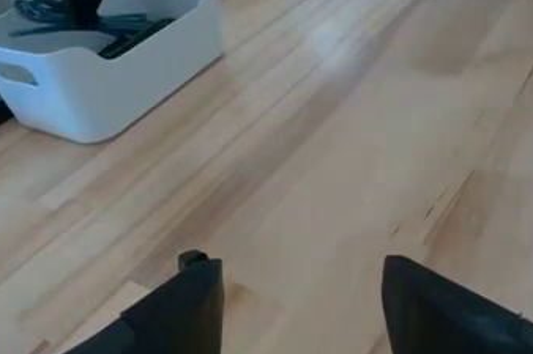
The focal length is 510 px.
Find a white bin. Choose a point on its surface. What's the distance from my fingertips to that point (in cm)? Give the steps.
Where the fingertips would meet: at (311, 283), depth: about 11.0 cm
White bin: at (76, 95), depth: about 37.9 cm
Ahead = object depth - fingertip depth = 37.9 - 11.0 = 26.9 cm
Right of the fingertips: about -15.0 cm
Down from the fingertips: about -9.3 cm
Straight-line distance = sqrt(ahead^2 + right^2 + down^2) = sqrt(26.9^2 + (-15.0)^2 + (-9.3)^2) = 32.2 cm
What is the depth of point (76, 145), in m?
0.413
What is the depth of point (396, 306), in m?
0.097
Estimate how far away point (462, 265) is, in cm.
25.9
